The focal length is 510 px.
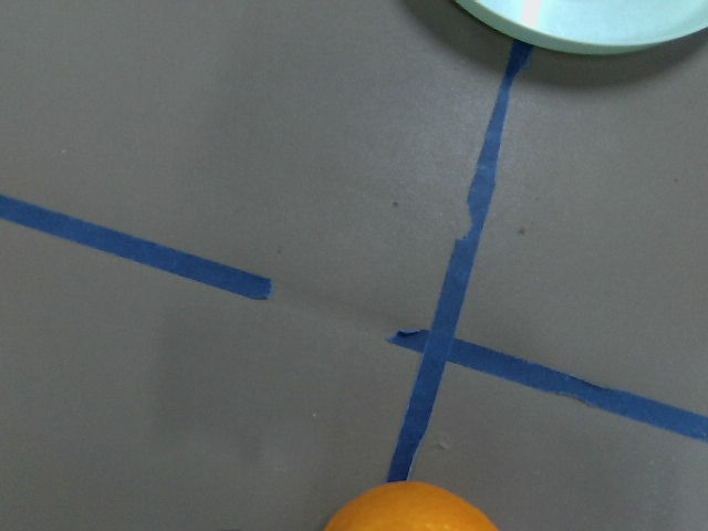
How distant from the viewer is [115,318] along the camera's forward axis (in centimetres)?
20.6

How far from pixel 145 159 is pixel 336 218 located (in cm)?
8.6

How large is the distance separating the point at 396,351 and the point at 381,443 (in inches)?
1.41

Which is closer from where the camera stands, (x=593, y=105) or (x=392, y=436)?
(x=392, y=436)

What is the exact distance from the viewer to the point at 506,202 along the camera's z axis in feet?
0.720

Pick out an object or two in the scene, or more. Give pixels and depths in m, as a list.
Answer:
- orange (410, 509): 0.158 m

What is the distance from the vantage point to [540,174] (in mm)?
223

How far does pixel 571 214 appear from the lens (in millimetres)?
220

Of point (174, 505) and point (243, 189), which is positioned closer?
point (174, 505)

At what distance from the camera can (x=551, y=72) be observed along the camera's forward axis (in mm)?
232

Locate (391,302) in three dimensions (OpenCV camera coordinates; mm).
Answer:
(15, 16, 210)

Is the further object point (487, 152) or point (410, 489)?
point (487, 152)

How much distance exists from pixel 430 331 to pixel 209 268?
94mm

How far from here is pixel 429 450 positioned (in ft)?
0.654

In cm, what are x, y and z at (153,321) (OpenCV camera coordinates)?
(-8.1, 2.3, 20.6)

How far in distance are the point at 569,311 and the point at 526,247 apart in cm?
3.2

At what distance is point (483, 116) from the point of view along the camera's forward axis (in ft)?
0.745

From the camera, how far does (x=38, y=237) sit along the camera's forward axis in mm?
211
